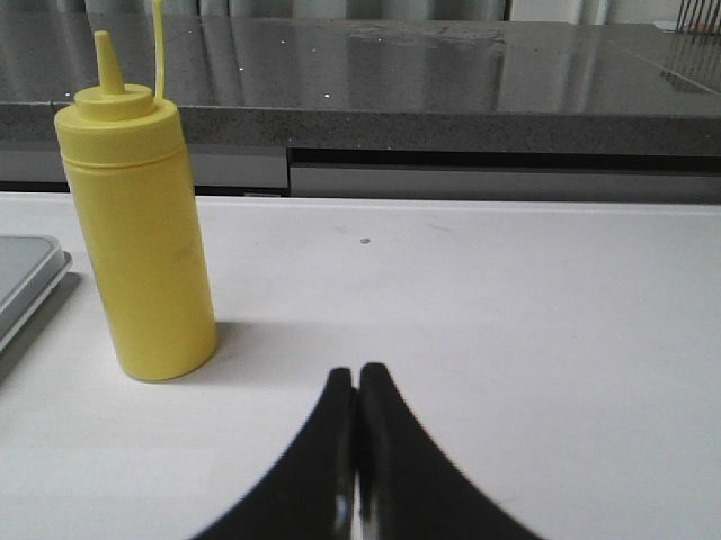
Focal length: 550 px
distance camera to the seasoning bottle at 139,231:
29.3 centimeters.
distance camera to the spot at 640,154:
54.6 centimeters.
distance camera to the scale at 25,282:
37.6 centimeters.
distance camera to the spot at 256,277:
45.2 centimeters.
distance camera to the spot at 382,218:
54.3 centimeters.
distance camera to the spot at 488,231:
52.3 centimeters.
